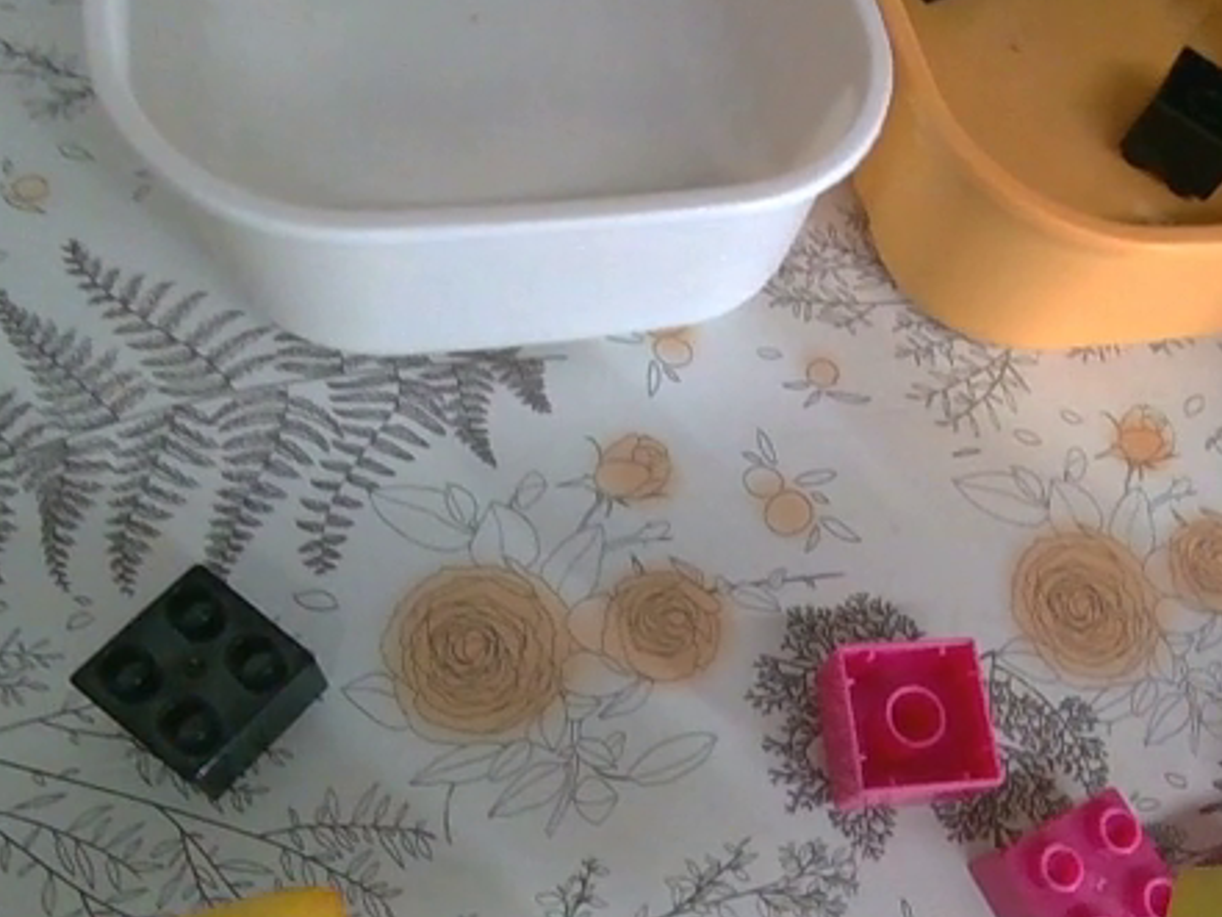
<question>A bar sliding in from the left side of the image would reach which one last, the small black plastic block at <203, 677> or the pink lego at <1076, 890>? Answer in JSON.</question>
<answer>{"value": "the pink lego"}</answer>
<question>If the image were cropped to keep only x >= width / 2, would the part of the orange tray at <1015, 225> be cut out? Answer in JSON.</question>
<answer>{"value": "no"}</answer>
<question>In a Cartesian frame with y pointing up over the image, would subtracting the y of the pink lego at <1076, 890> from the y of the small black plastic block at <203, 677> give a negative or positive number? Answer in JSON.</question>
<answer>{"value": "positive"}</answer>
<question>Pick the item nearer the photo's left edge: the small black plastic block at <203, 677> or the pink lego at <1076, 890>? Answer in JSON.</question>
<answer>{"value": "the small black plastic block"}</answer>
